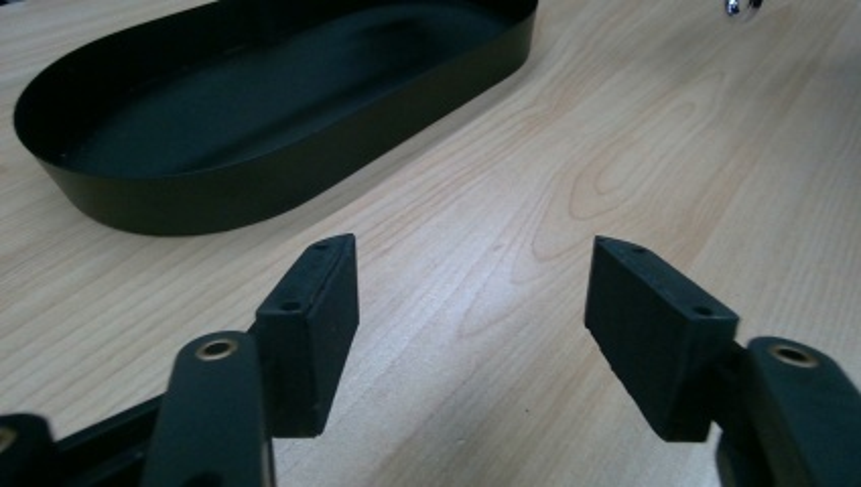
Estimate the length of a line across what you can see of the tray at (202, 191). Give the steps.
Actual span ≈ 24.5 cm
Opposite edges: (43, 168), (532, 26)
Span in pixels = √((532 − 43)² + (168 − 26)²) = 509 px
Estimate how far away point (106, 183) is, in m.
0.16
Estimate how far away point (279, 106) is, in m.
0.24
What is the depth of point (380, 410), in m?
0.13
